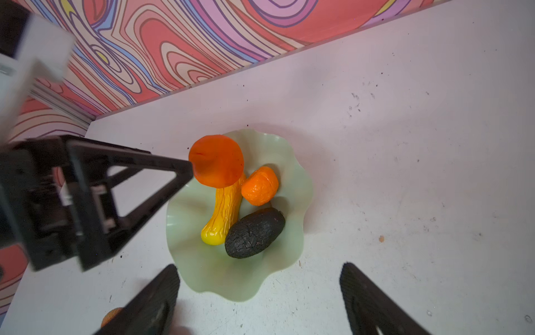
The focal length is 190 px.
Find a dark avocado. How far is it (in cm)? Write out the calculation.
Location: (253, 233)
Endpoints: (225, 248), (284, 218)
Apparent size = √((284 − 225)² + (248 − 218)²) = 66 px
True size ≈ 9.2 cm
Depth = focal length × true size / apparent size = 190 × 9.2 / 66 = 26.5 cm
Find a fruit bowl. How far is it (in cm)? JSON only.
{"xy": [218, 274], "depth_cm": 26.0}
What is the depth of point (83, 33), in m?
0.451
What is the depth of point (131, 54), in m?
0.493
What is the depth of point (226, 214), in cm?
29.5
